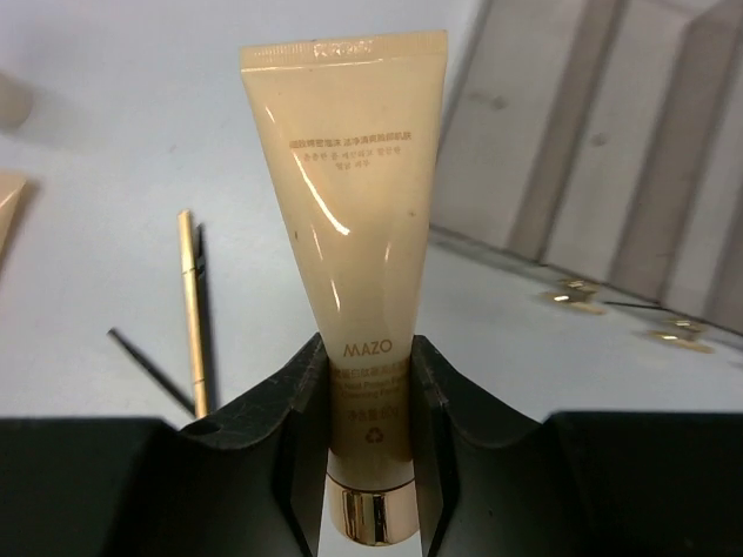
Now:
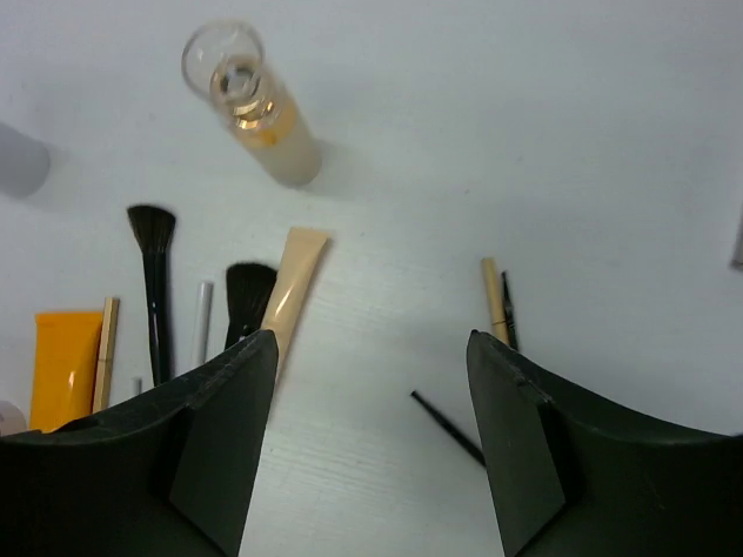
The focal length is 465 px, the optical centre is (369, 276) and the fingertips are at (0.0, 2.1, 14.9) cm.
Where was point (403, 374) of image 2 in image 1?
[102, 313]
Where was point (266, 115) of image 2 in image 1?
out of view
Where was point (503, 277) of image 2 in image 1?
[199, 230]
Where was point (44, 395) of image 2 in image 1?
out of view
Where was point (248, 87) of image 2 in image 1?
out of view
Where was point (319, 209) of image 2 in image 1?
[27, 154]
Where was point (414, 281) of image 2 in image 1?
[116, 229]
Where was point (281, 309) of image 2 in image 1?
out of view
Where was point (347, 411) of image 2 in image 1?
[47, 345]
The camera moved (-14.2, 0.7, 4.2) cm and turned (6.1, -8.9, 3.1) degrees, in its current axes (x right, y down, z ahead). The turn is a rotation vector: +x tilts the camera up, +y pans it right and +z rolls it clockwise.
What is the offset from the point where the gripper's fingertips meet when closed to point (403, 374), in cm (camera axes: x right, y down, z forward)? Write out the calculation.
Same point in image 1: (102, 313)
Lens distortion: small
With the camera's turn undone = (102, 313) rotated by (-6.1, 8.9, -3.1) degrees = (191, 371)
Parallax in x = 191 - 403 = -212 px
Pixels from centre = 191 - 369 = -178 px
Depth = (focal length · move right - pixels from centre · move ahead) / parallax = (465 · (-14.2) - (-178) · 4.2) / (-212) = (-6603 - (-747.6)) / (-212) = -5855.4 / (-212) = 27.6 cm
Right of the camera = (x - centre x) · depth / focal length = (403 - 369) · 27.6 / 465 = 2.0 cm
Down from the camera = (y - centre y) · depth / focal length = (374 - 276) · 27.6 / 465 = 5.8 cm
Offset = (right, down, depth) - fingertips = (2.0, 5.8, 27.6) - (0.0, 2.1, 14.9) = (2.0, 3.7, 12.7) cm
If I closed now, would that point be between the fingertips? no
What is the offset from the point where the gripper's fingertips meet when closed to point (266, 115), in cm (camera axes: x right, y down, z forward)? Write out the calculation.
Same point in image 1: out of view, so can't triangulate
Depth by eye ≈ 20.8 cm
Right of the camera = (x - centre x) · depth / focal length = (266 - 369) · 20.8 / 465 = -4.6 cm
Down from the camera = (y - centre y) · depth / focal length = (115 - 276) · 20.8 / 465 = -7.2 cm
Offset = (right, down, depth) - fingertips = (-4.6, -7.2, 20.8) - (0.0, 2.1, 14.9) = (-4.6, -9.3, 5.9) cm
If I closed now, would that point be between the fingertips? no
